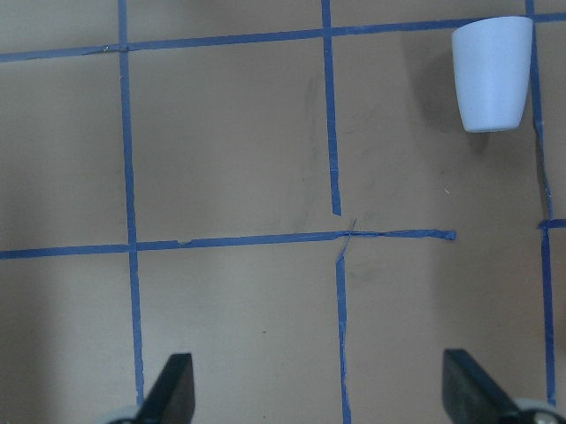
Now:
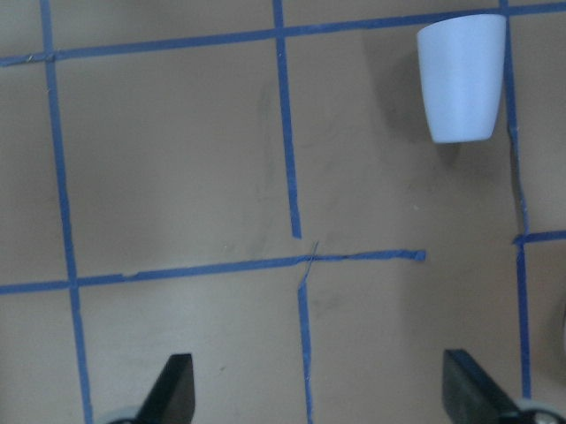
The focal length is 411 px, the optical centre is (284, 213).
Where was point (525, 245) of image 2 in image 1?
[550, 229]
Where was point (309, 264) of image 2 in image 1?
[347, 239]
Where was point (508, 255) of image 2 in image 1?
[532, 239]
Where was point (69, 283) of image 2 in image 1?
[129, 248]
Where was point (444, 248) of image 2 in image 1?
[472, 230]
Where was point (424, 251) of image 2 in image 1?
[454, 231]
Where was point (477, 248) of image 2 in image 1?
[503, 231]
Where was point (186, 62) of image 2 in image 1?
[244, 55]
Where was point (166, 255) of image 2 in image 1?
[218, 226]
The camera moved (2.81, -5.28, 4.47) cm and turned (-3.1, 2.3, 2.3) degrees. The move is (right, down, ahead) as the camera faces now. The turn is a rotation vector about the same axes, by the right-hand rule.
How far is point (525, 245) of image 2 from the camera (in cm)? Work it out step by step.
Same point in image 1: (550, 229)
Lens distortion: small
Without the rotation = (550, 229) rotated by (3.1, -2.3, -2.3) degrees = (527, 197)
Disparity in y = 197 - 245 = -48 px
Pixels from centre = 197 - 213 = -16 px
Depth = (focal length * move down - pixels from centre * move ahead) / disparity = (411 * (-5.28) - (-16) * 4.47) / (-48) = (-2170.08 - (-71.52)) / (-48) = -2098.56 / (-48) = 43.7 cm
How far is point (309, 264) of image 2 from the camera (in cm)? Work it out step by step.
Same point in image 1: (347, 239)
Lens distortion: small
Without the rotation = (347, 239) rotated by (3.1, -2.3, -2.3) degrees = (331, 214)
Disparity in y = 214 - 264 = -50 px
Pixels from centre = 214 - 213 = 1 px
Depth = (focal length * move down - pixels from centre * move ahead) / disparity = (411 * (-5.28) - 1 * 4.47) / (-50) = (-2170.08 - 4.47) / (-50) = -2174.55 / (-50) = 43.5 cm
